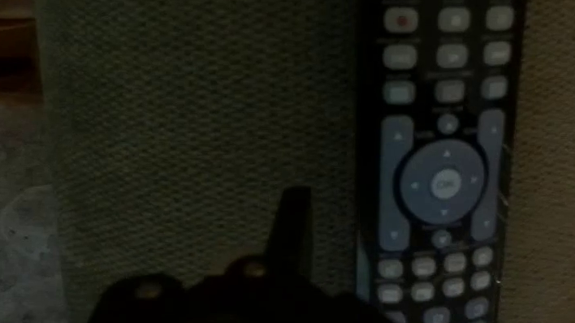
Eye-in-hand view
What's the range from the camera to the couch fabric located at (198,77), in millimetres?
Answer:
191mm
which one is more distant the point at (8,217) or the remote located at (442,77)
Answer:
the point at (8,217)
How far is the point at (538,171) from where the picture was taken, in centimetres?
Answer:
20.8cm
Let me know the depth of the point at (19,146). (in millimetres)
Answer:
327mm
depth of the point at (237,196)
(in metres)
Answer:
0.200m
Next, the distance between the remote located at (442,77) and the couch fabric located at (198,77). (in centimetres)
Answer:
7.7cm
